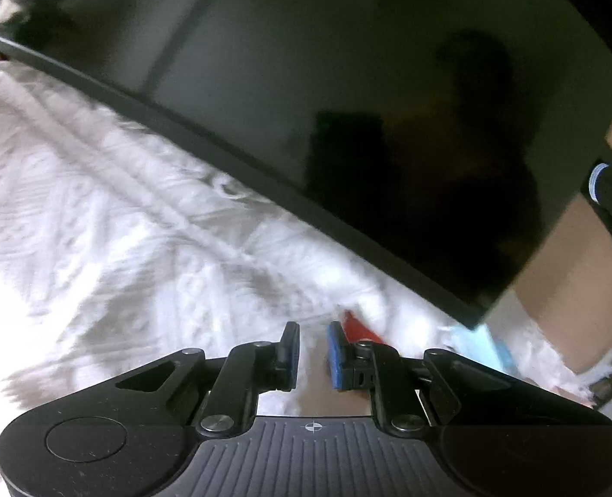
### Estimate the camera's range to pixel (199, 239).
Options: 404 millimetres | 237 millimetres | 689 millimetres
237 millimetres

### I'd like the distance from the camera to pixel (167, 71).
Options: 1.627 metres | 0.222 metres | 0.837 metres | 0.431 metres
0.222 metres

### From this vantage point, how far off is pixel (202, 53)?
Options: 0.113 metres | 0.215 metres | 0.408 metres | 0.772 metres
0.215 metres

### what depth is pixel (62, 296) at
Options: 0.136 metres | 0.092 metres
0.136 metres

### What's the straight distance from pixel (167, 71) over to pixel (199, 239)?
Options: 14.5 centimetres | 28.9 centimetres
14.5 centimetres

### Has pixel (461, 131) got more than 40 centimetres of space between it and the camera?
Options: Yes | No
No

